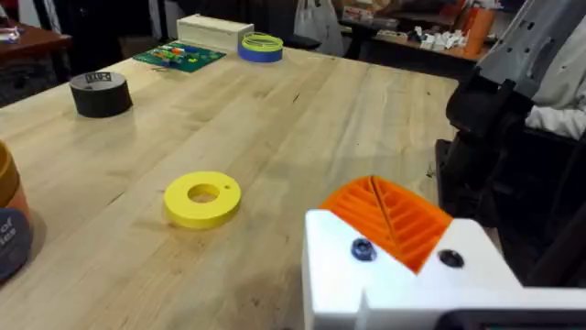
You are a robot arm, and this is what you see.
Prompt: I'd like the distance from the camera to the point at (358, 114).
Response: 66.0 cm

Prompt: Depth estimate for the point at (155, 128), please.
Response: 54.4 cm

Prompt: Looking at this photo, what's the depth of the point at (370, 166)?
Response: 51.1 cm

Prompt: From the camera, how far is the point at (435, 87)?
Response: 82.1 cm

